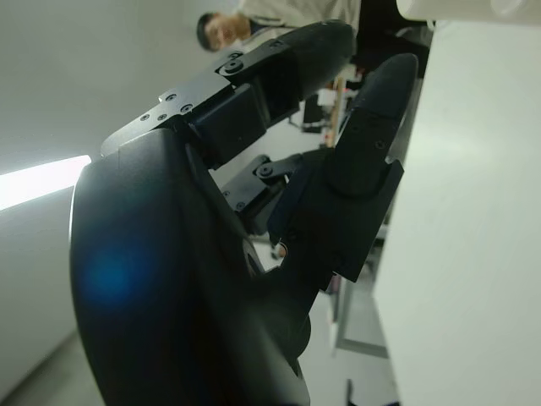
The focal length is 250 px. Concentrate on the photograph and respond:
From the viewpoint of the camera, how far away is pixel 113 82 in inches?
72.55

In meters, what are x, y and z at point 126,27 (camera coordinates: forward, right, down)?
(1.856, -1.027, -1.259)

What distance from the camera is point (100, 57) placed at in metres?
1.742

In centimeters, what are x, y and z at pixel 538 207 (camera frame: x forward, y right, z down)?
(22.7, 25.6, 1.1)

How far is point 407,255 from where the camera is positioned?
1.935 feet

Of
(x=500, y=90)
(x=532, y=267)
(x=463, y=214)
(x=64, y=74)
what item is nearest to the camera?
(x=532, y=267)

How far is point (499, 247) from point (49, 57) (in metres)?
2.189

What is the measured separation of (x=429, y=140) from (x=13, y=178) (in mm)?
1950

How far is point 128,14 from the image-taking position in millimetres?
1861

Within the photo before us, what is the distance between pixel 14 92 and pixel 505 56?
206.5 centimetres

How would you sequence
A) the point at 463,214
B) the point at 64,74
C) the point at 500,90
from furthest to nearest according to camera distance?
the point at 64,74 → the point at 463,214 → the point at 500,90

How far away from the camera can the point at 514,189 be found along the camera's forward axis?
26.1 cm

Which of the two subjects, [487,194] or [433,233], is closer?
[487,194]

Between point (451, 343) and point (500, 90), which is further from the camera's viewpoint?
point (451, 343)

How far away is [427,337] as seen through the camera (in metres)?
0.459

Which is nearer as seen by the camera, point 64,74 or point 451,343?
point 451,343

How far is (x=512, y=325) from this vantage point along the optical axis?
251 millimetres

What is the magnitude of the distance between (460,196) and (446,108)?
159 millimetres

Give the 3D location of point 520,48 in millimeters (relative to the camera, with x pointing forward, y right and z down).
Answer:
(255, 273, -157)

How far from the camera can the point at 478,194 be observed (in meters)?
0.328

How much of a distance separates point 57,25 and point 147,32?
25.67 inches

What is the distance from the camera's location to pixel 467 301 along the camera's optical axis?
1.108 feet

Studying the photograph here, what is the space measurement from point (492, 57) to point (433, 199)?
9.46 inches
